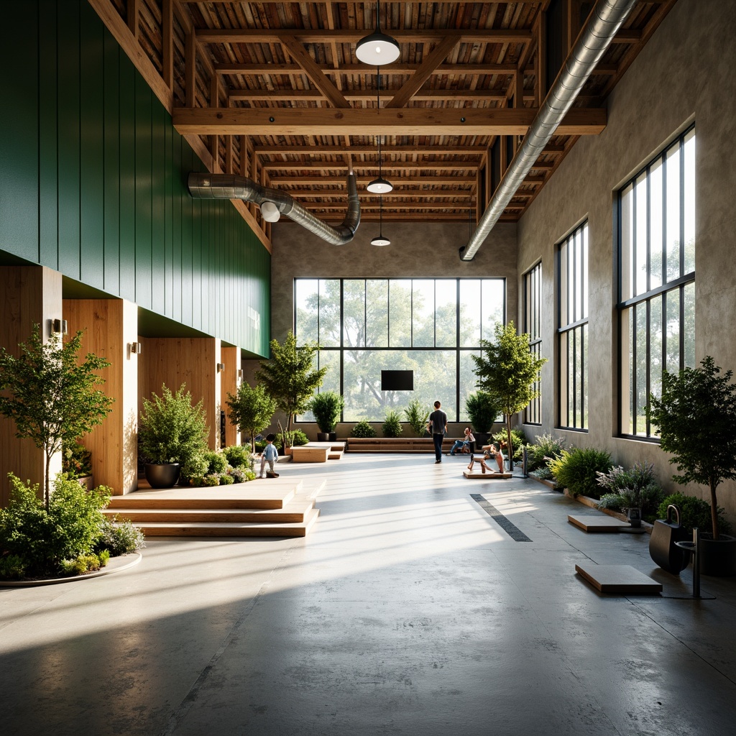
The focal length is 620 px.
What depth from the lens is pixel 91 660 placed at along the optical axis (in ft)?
13.1

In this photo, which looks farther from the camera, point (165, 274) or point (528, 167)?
point (528, 167)

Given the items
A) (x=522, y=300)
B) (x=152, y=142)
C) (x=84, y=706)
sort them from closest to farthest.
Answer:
(x=84, y=706) → (x=152, y=142) → (x=522, y=300)

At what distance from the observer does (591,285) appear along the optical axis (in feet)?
42.8

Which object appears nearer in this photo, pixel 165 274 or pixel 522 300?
pixel 165 274

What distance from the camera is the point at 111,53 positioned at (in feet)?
26.5

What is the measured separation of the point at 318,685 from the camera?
362cm

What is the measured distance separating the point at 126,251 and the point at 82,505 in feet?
12.7

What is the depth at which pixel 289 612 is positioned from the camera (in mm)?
4957

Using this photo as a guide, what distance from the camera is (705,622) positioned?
478cm

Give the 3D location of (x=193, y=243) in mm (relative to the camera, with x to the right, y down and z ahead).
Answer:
(-3301, -2362, 11703)

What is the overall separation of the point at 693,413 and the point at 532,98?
9494 millimetres

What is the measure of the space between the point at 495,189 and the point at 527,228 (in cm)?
602

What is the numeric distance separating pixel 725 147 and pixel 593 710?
698 cm

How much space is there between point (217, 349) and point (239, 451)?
2436 mm

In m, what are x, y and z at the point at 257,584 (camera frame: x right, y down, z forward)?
(-1.03, 2.02, 5.77)

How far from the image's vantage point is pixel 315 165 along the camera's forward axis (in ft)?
56.9

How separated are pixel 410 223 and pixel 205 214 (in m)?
11.2

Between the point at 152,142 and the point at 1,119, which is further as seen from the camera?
the point at 152,142

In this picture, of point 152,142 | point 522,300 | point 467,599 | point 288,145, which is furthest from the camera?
point 522,300

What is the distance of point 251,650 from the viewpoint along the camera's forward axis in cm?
417

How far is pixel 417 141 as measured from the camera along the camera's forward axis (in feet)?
52.5

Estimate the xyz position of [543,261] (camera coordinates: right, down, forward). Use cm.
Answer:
(508, -308, 1795)
